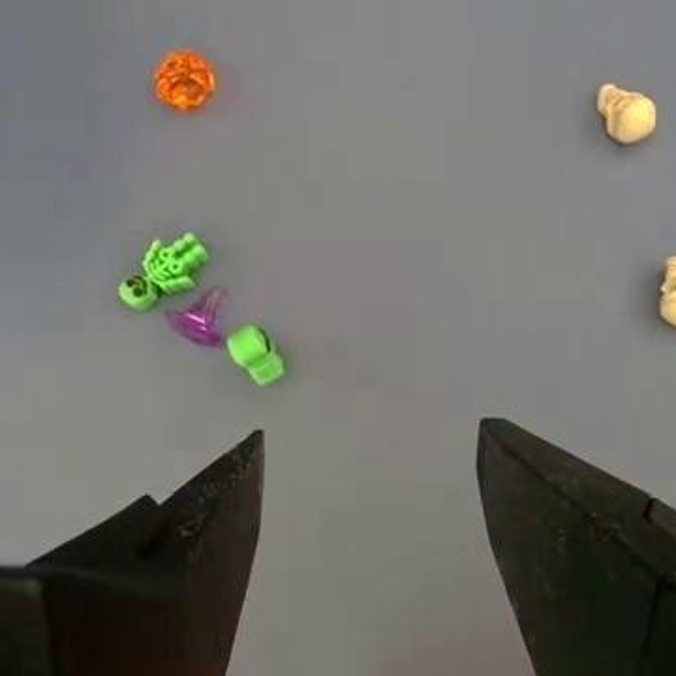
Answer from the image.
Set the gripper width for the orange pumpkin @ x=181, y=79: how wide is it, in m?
0.024 meters.
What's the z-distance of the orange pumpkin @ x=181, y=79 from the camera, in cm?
23.6 centimeters.
